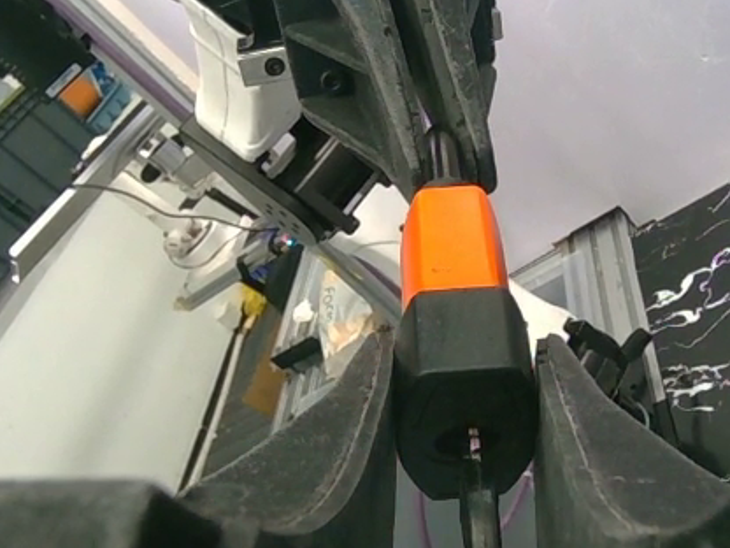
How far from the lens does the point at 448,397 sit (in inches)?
4.48

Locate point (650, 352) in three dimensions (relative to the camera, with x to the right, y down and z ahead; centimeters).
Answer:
(27.9, 7.7, 71.4)

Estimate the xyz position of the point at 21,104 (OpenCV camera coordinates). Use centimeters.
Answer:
(-123.6, -62.4, 297.4)

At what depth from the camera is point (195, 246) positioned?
1.535 m

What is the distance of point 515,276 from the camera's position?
95.9 cm

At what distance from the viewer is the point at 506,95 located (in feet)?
2.650

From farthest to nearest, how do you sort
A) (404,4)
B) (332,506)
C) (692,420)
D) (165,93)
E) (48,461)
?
(48,461), (165,93), (692,420), (404,4), (332,506)

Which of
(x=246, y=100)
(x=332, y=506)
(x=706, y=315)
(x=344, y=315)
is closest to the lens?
(x=332, y=506)

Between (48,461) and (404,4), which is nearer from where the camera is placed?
(404,4)

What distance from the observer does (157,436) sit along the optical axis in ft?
9.121

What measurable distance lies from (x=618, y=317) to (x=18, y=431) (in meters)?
2.094

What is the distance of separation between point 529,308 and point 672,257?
0.905 ft

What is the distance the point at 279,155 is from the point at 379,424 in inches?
18.77

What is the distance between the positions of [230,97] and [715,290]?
0.495 metres

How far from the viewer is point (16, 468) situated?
92.52 inches

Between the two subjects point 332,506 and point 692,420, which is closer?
point 332,506

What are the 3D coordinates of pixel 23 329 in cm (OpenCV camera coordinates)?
(-105.3, 17.0, 257.7)

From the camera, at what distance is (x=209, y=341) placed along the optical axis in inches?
125.73

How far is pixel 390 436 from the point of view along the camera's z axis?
11.1 cm

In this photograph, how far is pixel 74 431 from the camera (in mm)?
2542

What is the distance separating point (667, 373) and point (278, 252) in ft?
2.982

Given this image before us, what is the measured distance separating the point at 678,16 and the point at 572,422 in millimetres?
744

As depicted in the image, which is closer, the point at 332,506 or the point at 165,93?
the point at 332,506
